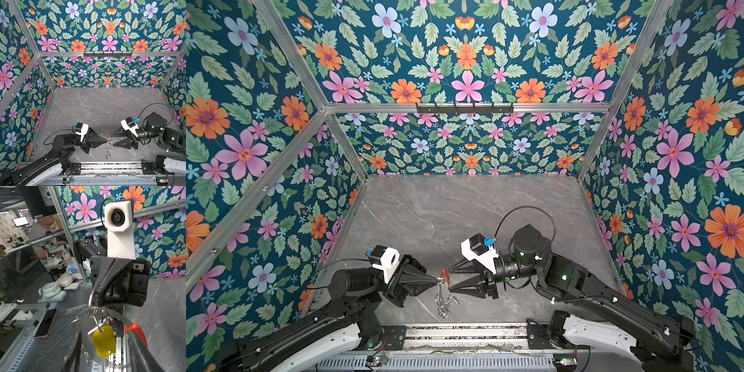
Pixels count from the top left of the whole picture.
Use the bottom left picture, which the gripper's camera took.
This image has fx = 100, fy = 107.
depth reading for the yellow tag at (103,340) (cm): 10.0
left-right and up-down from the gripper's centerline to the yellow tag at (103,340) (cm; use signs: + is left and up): [-0.1, -1.0]
